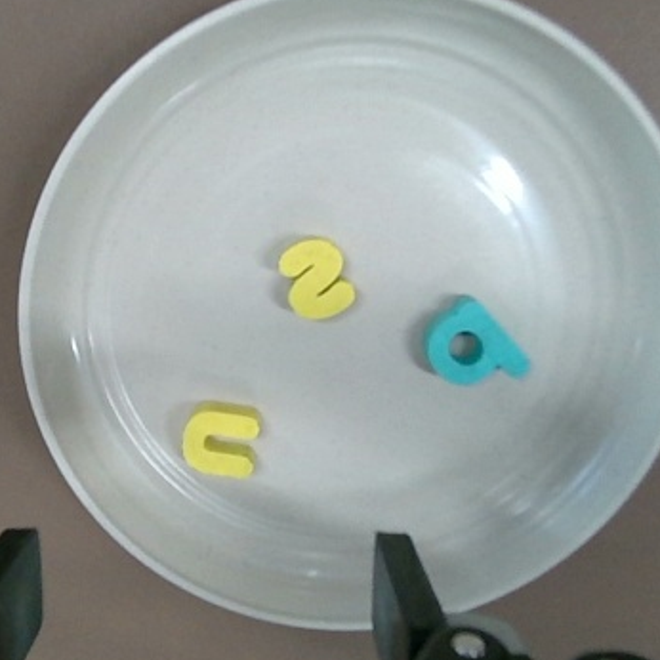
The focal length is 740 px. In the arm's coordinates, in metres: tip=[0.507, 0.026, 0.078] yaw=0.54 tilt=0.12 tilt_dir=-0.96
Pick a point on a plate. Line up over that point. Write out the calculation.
Plate: pixel (414, 121)
Spot straight below the gripper: (222, 424)
Error right in the picture ≈ 0.059 m
Error up in the picture ≈ 0.095 m
Picture right, in the arm's axes = (cos(yaw), sin(yaw)) = (cos(0.54), sin(0.54)) = (0.858, 0.514)
Picture up, in the arm's axes = (-sin(yaw), cos(yaw)) = (-0.514, 0.858)
Move = error right × picture right + error up × picture up = 0.059 × (0.858, 0.514) + 0.095 × (-0.514, 0.858) = (0.002, 0.112) m
Goal = tip + move = (0.507, 0.026) + (0.002, 0.112) = (0.509, 0.138) m
Distance to move = √(0.002² + 0.112²) = 0.112 m
Lined up to begin with (within 0.02 m)? 0.112 ≥ 0.02, so no
